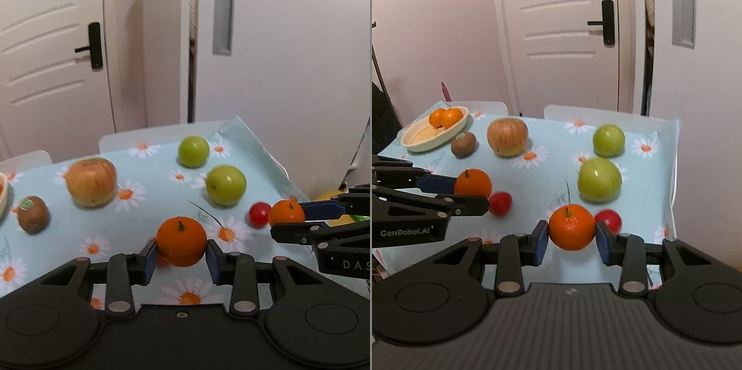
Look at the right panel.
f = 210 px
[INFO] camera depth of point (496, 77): 135.6 centimetres
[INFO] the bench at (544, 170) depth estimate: 33.5 centimetres
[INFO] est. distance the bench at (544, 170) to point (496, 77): 133.6 centimetres
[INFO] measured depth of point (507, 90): 150.9 centimetres
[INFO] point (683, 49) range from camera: 29.0 centimetres
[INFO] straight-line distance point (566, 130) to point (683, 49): 29.5 centimetres
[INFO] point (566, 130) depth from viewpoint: 41.7 centimetres
